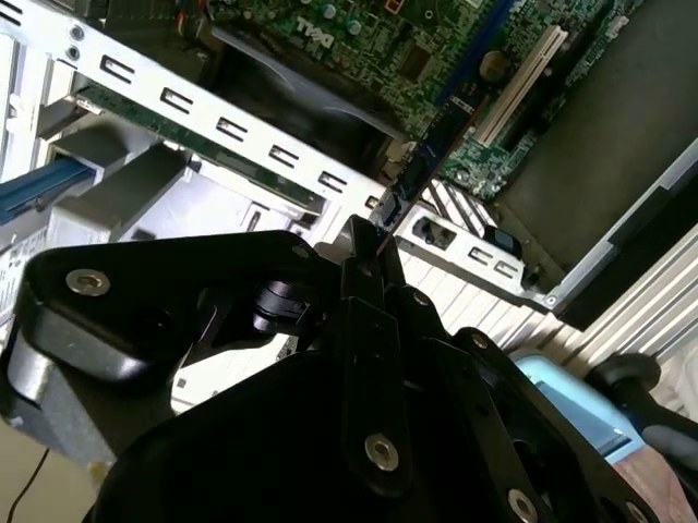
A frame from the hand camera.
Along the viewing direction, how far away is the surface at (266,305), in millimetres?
104mm
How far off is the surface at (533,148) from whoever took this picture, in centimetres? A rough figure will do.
33cm
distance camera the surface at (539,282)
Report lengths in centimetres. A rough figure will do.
24cm
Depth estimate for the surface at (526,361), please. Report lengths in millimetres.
416mm
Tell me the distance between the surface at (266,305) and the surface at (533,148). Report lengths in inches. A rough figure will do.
12in
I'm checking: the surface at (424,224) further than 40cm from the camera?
nope
